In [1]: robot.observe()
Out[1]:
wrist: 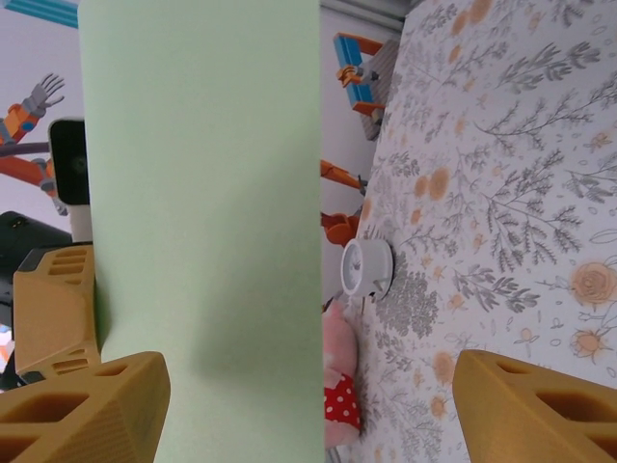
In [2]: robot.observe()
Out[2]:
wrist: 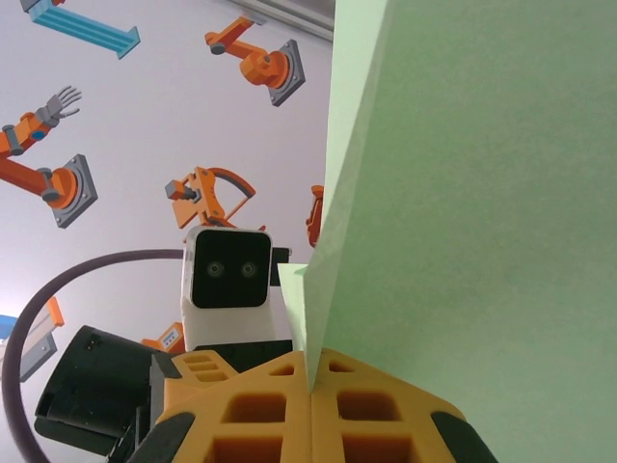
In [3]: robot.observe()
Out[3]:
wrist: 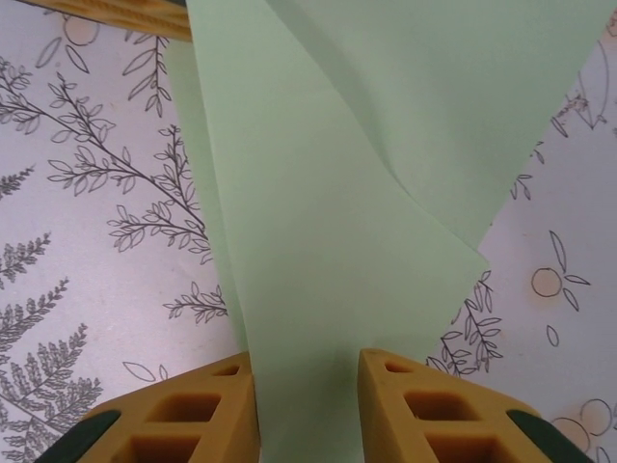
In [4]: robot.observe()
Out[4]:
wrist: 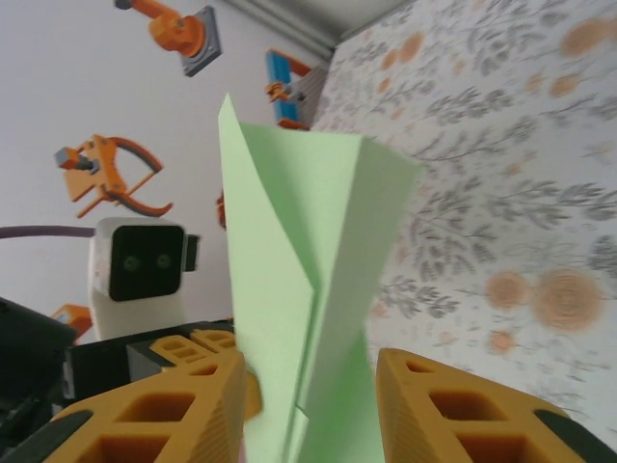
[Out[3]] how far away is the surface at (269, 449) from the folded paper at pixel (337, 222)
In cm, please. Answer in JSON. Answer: {"value_cm": 5.7}
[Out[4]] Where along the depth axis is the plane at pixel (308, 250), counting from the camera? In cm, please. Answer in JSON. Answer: {"value_cm": 13.6}
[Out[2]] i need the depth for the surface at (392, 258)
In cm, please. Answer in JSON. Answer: {"value_cm": 10.3}
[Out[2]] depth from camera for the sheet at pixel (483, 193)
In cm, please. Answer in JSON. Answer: {"value_cm": 10.2}
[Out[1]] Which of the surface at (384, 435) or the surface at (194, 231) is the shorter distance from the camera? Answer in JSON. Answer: {"value": "surface at (194, 231)"}
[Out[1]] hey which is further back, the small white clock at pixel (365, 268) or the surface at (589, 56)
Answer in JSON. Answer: {"value": "small white clock at pixel (365, 268)"}
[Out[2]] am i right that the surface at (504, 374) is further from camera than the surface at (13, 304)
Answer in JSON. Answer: {"value": false}
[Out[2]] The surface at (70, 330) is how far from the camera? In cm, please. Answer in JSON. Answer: {"value_cm": 58.3}
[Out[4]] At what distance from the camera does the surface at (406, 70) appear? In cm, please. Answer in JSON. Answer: {"value_cm": 47.2}
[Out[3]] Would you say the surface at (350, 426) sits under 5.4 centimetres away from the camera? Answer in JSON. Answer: {"value": false}
